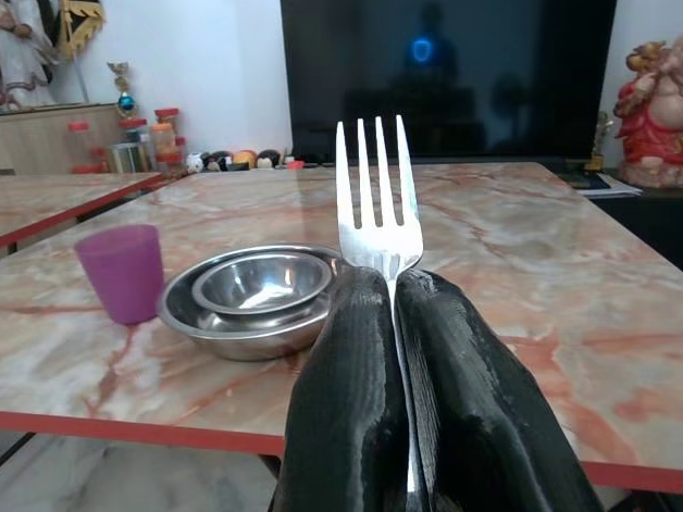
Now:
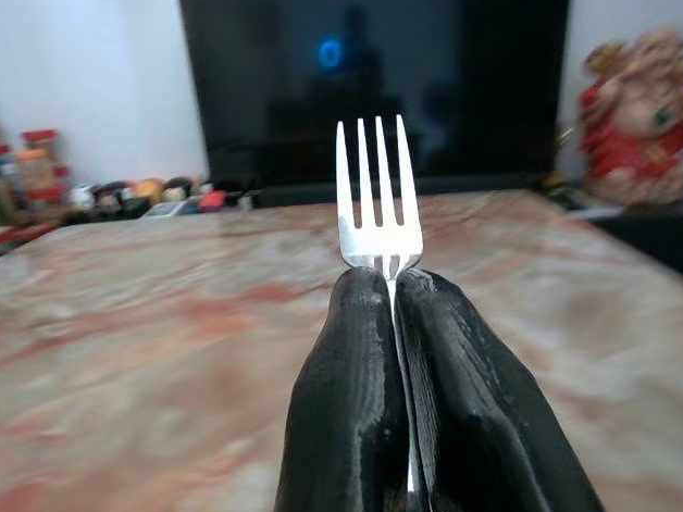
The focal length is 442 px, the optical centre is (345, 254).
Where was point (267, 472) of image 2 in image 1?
hidden
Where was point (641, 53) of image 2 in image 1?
[677, 52]
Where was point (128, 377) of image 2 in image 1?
[257, 232]
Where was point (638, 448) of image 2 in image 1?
[508, 260]
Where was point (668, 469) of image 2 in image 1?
[516, 264]
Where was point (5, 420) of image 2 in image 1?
[201, 242]
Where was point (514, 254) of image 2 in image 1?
[500, 195]
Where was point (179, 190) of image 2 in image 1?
[268, 160]
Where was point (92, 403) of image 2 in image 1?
[241, 238]
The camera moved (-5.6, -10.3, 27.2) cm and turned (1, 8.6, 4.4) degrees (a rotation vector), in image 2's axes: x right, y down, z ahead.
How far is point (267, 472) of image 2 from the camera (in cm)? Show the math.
Same point in image 1: hidden, so can't triangulate
Depth by eye: about 24.3 cm
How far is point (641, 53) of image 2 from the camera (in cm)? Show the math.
Same point in image 1: (677, 52)
Lens distortion: small
Without the rotation = (677, 52) rotated by (-1, -8.6, -4.4) degrees = (567, 59)
Parallax in x = 567 - 641 = -74 px
Pixels from centre = 567 - 345 = 222 px
Depth = (focal length * move right - pixels from centre * move ahead) / parallax = (442 * (-5.6) - 222 * 27.2) / (-74) = (-2475.2 - 6038.4) / (-74) = -8513.6 / (-74) = 115.0 cm
